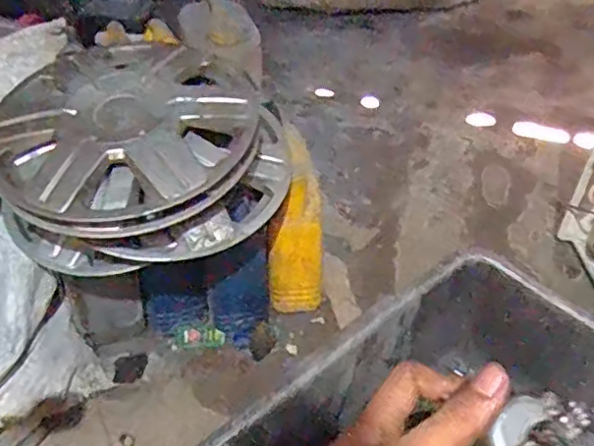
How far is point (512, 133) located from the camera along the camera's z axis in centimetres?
148.9

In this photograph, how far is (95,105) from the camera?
0.773 meters

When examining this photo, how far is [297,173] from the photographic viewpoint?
873 millimetres

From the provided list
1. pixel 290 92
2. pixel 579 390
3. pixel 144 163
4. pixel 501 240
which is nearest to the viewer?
pixel 579 390

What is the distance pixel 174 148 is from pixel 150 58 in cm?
17.5

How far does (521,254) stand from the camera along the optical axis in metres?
1.150

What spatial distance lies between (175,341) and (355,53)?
1090 mm

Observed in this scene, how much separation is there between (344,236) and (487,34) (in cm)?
106.6

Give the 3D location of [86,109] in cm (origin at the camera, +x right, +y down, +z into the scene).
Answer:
(-26.8, -14.5, 77.0)

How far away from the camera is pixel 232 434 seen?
0.365 meters

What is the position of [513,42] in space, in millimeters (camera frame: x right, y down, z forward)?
(672, -558, 1870)

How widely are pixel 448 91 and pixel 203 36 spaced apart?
73.1 cm

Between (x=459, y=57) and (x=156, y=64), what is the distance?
3.930 ft

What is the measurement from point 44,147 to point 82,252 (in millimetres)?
142

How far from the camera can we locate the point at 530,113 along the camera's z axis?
5.120 ft

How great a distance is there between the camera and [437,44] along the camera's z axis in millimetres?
1798

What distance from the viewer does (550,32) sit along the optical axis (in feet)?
6.241

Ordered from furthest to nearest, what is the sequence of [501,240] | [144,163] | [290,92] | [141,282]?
[290,92]
[501,240]
[141,282]
[144,163]

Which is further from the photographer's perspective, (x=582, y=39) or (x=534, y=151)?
(x=582, y=39)

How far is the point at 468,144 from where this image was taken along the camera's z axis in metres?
1.453

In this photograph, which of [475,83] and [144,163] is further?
[475,83]

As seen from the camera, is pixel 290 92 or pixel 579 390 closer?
pixel 579 390

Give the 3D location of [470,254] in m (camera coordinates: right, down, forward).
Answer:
(0.141, 0.026, 0.489)
